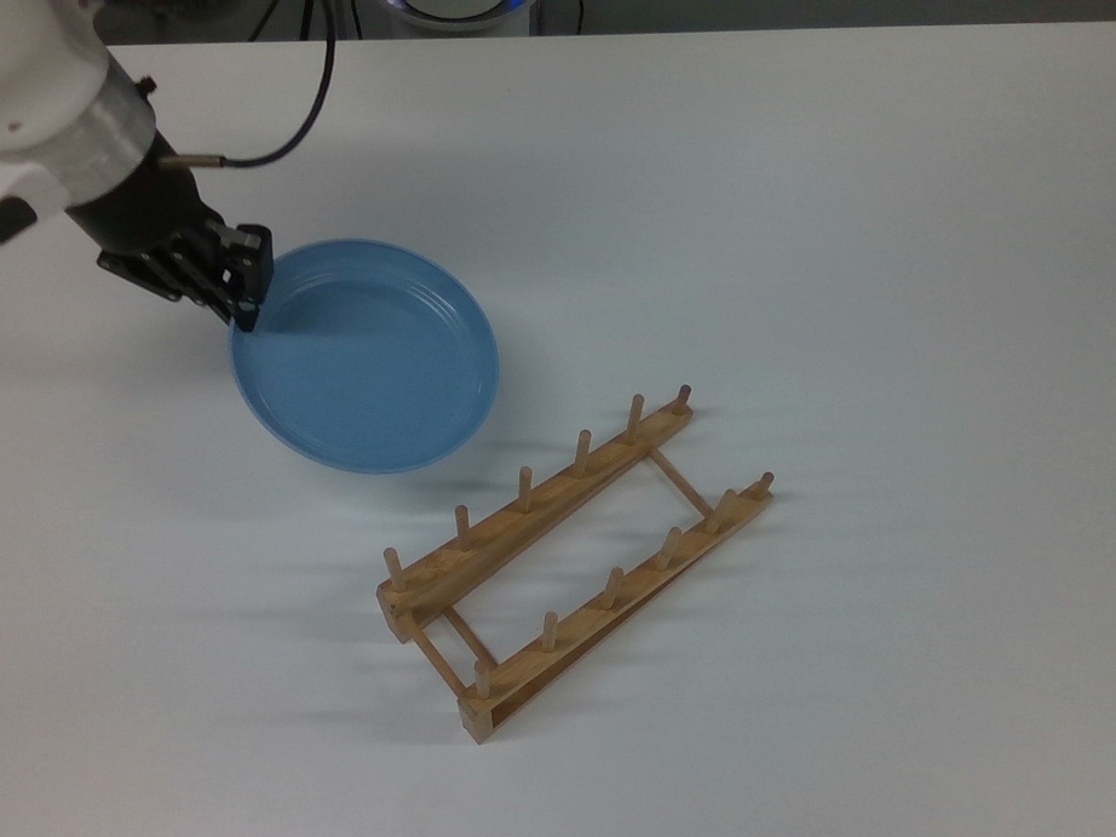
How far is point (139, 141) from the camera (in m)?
0.614
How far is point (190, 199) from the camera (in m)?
0.667
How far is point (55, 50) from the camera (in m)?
0.555
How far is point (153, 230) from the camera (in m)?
0.656
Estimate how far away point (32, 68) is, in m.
0.548
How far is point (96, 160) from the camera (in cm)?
59.7
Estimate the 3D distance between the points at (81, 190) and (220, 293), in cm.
14.3
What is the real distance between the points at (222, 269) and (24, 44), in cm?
21.5
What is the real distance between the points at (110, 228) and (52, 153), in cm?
6.9
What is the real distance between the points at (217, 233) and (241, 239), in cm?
1.5
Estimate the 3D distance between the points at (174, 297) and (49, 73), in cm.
22.0
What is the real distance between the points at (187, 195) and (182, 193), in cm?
0.4
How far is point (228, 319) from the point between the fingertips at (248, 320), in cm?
2.0
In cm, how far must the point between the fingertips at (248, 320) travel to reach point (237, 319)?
2.3
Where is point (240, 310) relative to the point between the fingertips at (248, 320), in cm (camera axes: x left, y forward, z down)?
-0.1, -2.7, -0.4
